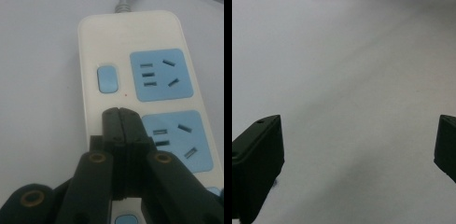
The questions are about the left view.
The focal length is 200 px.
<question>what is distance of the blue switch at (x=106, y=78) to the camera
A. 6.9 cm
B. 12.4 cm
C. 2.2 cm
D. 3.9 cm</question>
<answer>B.</answer>
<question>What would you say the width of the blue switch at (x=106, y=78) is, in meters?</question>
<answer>0.011 m.</answer>
